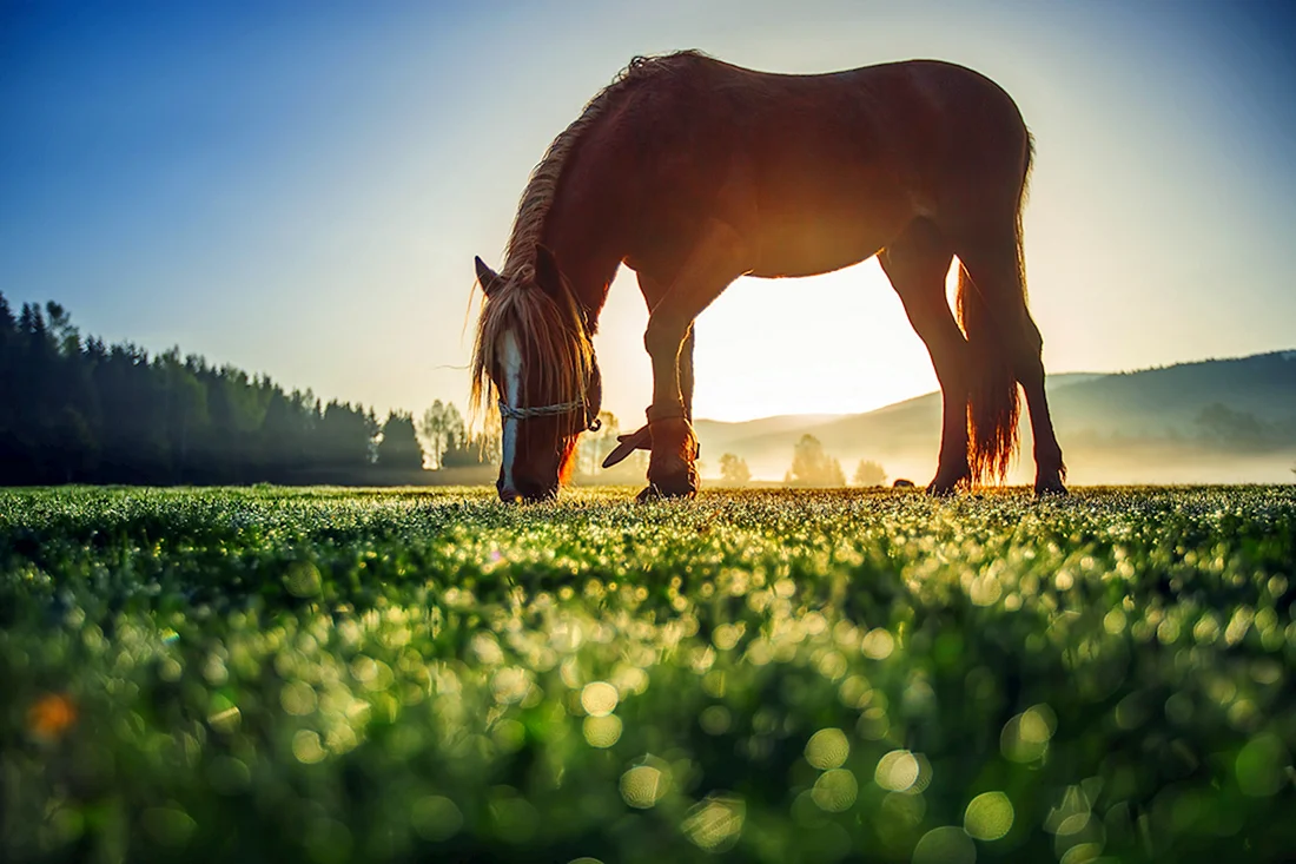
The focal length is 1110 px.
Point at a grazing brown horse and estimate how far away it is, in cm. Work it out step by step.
Location: (764, 213)
Endpoints: (483, 285), (1018, 213)
Span in pixels = √((1018 − 483)² + (285 − 213)²) = 540 px
Physical span ≈ 183.0 cm
Depth = focal length × physical span / span in pixels = 1110 × 183.0 / 540 = 376.2 cm
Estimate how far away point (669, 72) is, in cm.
374.2
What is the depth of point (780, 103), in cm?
382.8
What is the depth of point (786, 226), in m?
3.853
